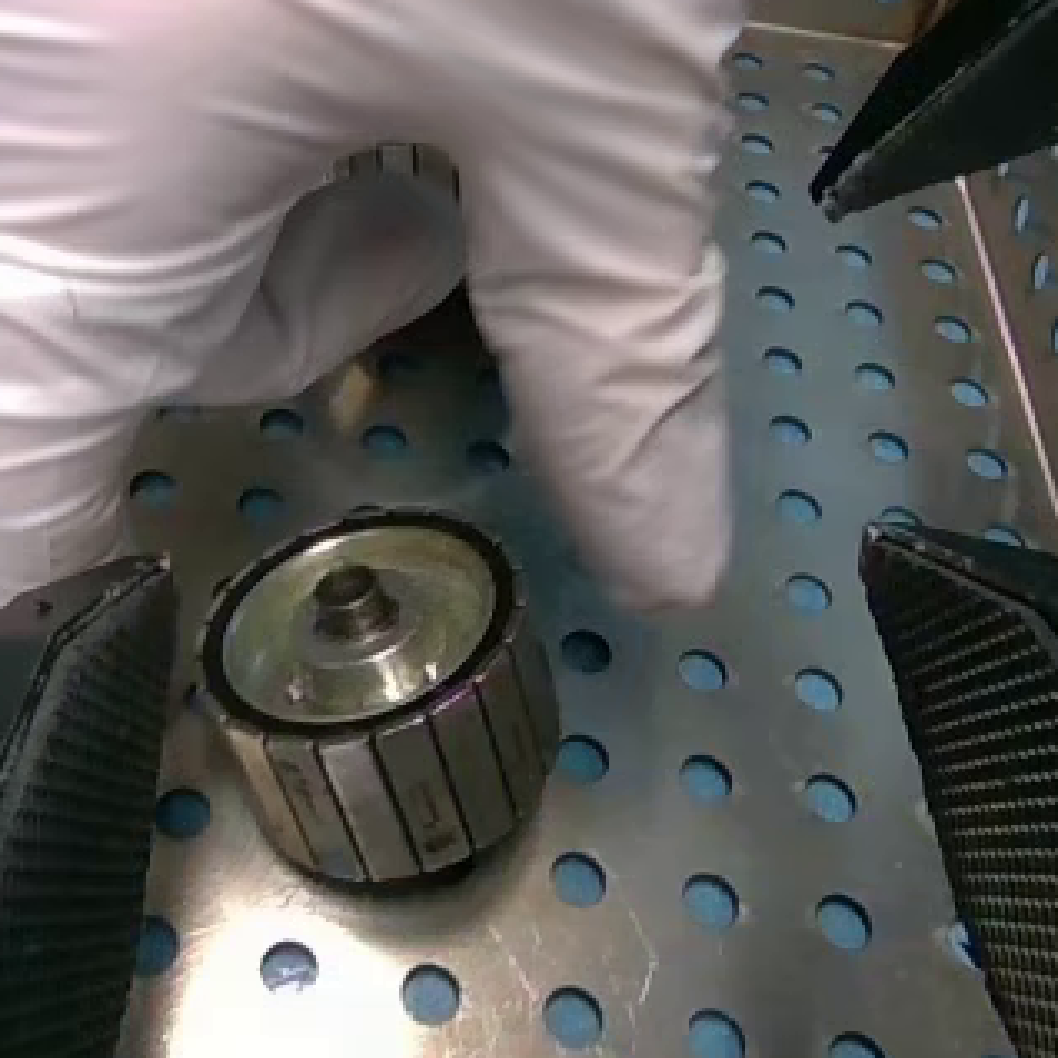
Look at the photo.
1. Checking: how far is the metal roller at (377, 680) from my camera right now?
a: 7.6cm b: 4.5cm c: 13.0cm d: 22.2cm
c
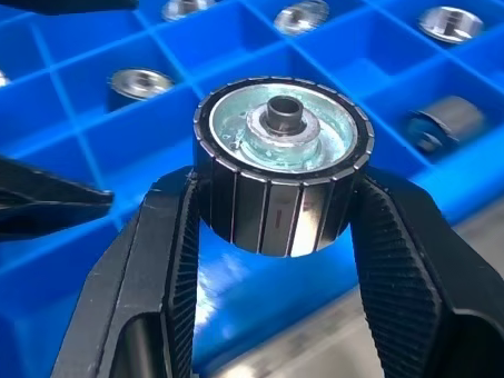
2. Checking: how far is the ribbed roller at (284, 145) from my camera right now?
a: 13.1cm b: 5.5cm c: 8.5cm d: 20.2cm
c
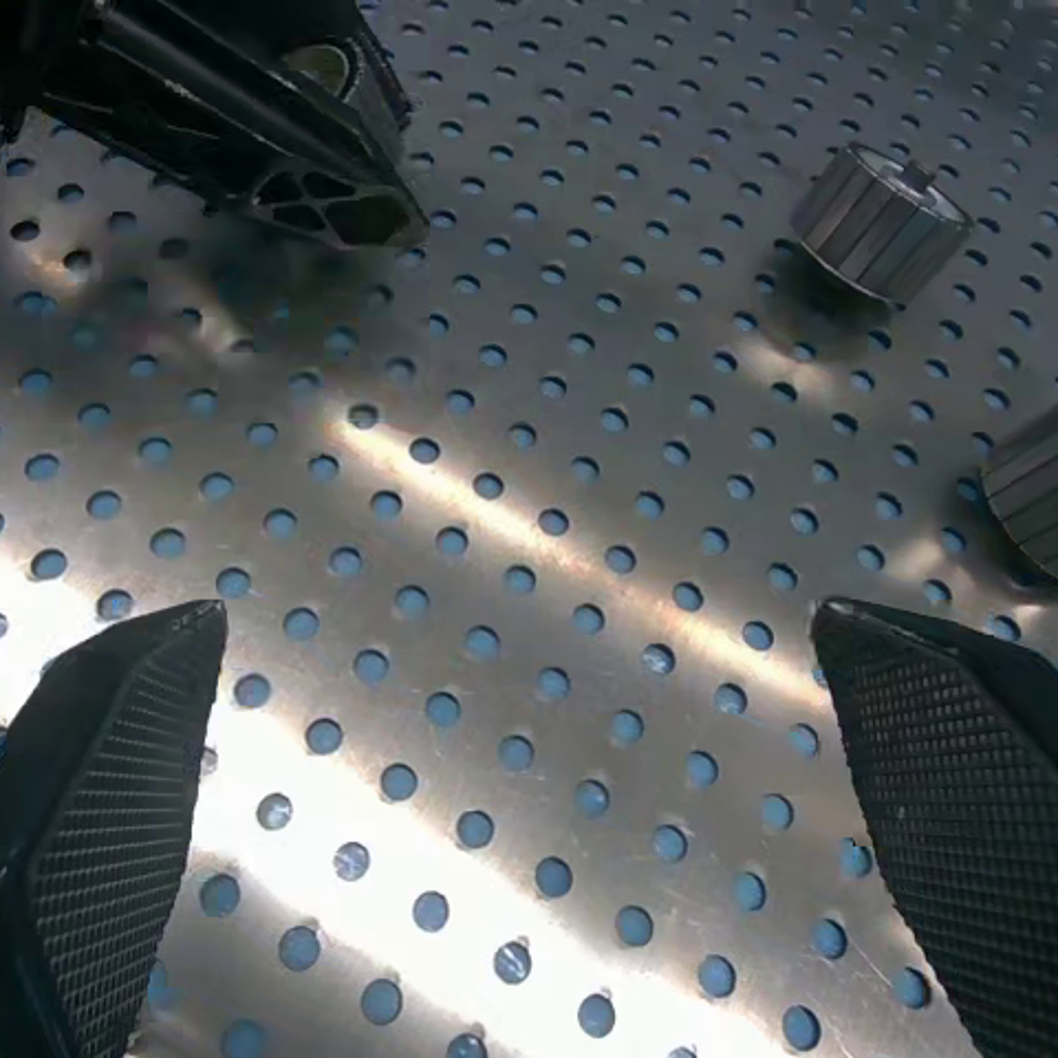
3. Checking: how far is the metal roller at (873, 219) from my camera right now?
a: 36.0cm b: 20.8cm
b
